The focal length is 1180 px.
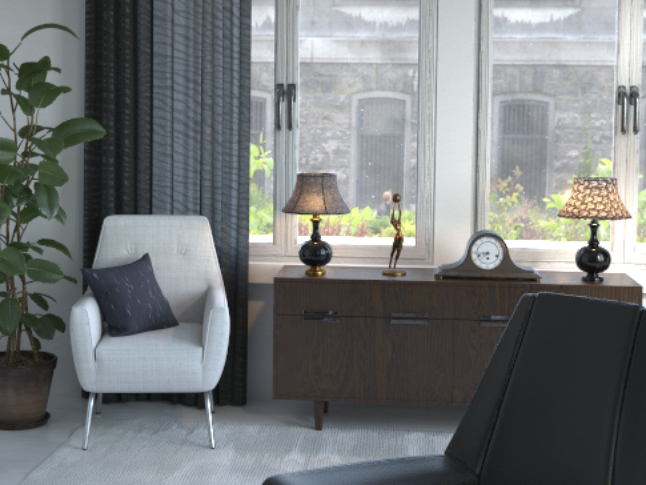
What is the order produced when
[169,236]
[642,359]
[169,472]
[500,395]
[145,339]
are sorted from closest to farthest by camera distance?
1. [642,359]
2. [500,395]
3. [169,472]
4. [145,339]
5. [169,236]

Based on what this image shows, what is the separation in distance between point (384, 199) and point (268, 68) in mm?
746

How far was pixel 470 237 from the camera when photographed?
4.71m

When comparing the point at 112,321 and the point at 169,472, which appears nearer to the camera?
the point at 169,472

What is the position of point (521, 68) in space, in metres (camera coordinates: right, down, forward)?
(0.83, -0.73, 4.94)

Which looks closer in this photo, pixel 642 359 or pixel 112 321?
pixel 642 359

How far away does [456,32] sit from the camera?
16.1 feet

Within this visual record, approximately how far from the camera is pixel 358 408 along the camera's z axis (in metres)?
5.05

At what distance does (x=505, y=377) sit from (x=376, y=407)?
224 cm

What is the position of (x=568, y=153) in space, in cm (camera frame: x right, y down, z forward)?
(102, -37, 496)

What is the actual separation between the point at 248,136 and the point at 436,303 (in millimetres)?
1064

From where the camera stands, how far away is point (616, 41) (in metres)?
4.89

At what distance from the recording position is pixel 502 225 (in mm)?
5012

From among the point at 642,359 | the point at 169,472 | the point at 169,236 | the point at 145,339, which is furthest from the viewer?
the point at 169,236

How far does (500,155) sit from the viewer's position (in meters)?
4.98

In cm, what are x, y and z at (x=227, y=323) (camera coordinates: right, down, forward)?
(-36, 30, 437)

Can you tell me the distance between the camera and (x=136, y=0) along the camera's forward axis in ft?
16.1

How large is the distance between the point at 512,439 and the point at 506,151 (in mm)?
2337

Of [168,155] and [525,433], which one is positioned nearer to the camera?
[525,433]

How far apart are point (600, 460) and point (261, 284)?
2606 millimetres

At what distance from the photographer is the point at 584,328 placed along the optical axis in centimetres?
280

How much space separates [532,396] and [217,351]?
1783 millimetres

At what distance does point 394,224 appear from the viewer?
184 inches
